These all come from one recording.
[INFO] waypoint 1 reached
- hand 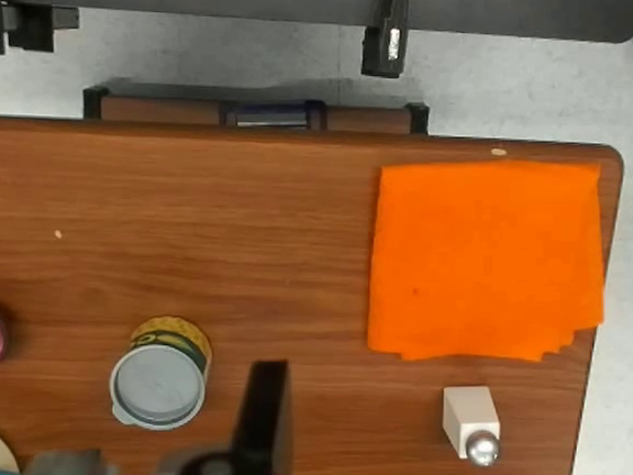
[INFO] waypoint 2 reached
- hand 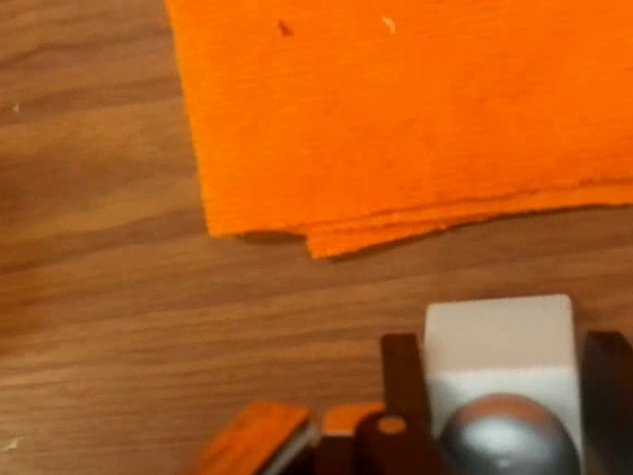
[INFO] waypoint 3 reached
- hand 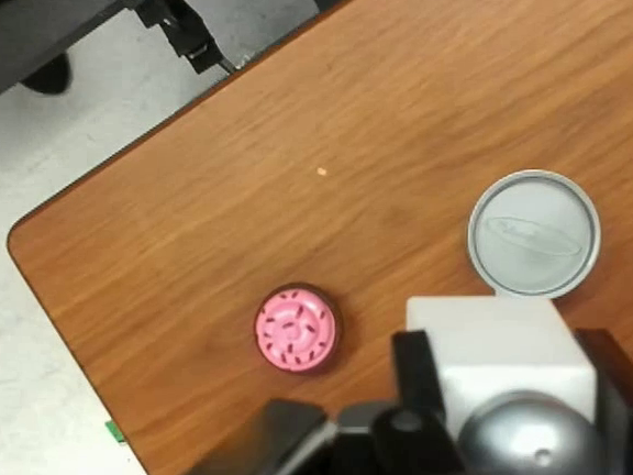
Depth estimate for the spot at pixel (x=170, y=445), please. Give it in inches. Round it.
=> 19 in
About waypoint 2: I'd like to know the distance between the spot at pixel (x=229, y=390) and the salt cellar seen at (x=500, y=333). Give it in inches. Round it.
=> 4 in
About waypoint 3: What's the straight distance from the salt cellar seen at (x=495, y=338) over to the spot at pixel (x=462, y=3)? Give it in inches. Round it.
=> 13 in
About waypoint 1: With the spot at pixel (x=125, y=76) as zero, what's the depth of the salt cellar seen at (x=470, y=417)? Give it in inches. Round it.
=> -26 in
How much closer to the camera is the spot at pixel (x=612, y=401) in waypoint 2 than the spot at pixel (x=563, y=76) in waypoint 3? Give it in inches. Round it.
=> 12 in
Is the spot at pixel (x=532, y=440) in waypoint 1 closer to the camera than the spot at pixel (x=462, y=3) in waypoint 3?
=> no
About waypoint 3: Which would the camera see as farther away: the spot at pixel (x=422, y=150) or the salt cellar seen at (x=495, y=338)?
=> the spot at pixel (x=422, y=150)
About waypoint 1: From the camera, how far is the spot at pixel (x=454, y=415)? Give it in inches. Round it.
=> 24 in
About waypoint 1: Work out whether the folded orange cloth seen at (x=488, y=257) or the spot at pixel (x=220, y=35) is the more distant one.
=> the spot at pixel (x=220, y=35)
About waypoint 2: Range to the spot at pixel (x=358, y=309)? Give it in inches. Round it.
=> 9 in
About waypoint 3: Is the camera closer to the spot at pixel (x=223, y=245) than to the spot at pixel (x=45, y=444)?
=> yes
